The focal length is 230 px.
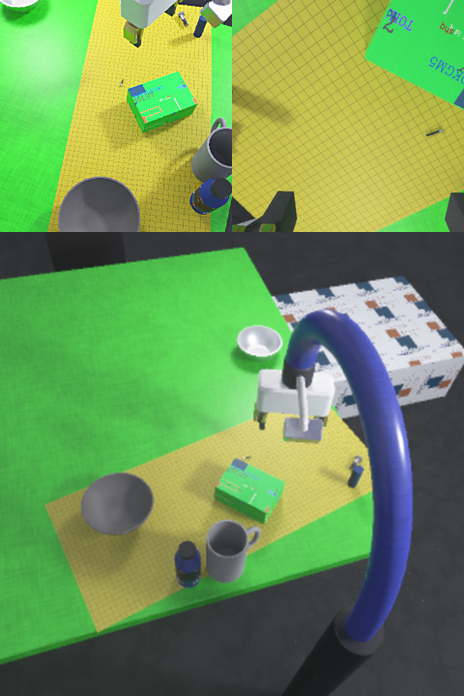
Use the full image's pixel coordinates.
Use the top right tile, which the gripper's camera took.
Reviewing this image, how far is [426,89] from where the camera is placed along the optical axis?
188 mm

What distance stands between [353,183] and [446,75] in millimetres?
171

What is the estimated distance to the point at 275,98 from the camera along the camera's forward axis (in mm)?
252

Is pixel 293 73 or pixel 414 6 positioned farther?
pixel 293 73

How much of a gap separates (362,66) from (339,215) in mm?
198

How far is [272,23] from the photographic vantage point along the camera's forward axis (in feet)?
0.736

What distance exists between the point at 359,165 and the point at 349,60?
12.3 cm

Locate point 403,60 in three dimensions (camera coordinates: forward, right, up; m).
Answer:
(0.181, 0.044, 0.044)

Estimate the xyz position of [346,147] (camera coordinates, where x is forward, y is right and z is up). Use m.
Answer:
(0.268, -0.002, -0.037)

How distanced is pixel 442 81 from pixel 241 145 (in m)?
0.229

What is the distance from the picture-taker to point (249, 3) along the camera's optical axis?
22.0 centimetres

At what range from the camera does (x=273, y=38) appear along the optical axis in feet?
0.752

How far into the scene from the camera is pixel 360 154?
0.270m

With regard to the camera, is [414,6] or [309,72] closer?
[414,6]

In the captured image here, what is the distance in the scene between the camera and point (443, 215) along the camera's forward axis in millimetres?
296

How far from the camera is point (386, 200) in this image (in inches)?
11.47

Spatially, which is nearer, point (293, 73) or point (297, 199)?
point (293, 73)
